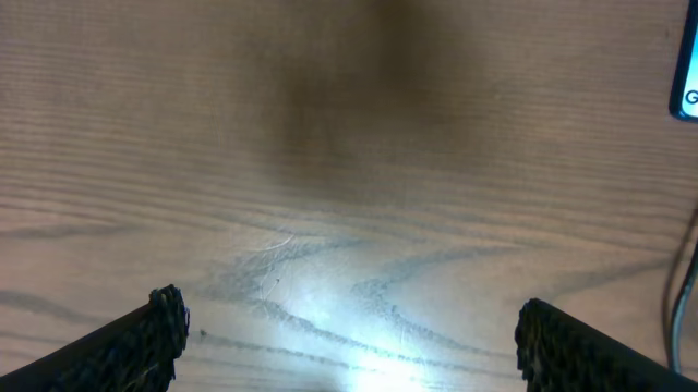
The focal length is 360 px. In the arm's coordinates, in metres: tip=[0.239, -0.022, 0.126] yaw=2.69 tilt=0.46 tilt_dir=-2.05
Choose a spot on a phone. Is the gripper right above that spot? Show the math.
Phone: at (680, 105)
Going straight down, the gripper lands at: (347, 247)
Gap right in the picture ≈ 0.211 m
Gap up in the picture ≈ 0.094 m
Picture right, in the arm's axes = (cos(yaw), sin(yaw)) = (cos(2.69), sin(2.69)) = (-0.900, 0.436)
Picture up, in the arm's axes = (-sin(yaw), cos(yaw)) = (-0.436, -0.900)
Move = gap right × picture right + gap up × picture up = 0.211 × (-0.900, 0.436) + 0.094 × (-0.436, -0.900) = (-0.231, 0.007) m
New position = tip + move = (0.239, -0.022) + (-0.231, 0.007) = (0.008, -0.015) m
Distance to move = √((-0.231)² + 0.007²) = 0.231 m
Lined up (within 0.02 m)? 0.231 ≥ 0.02, so no
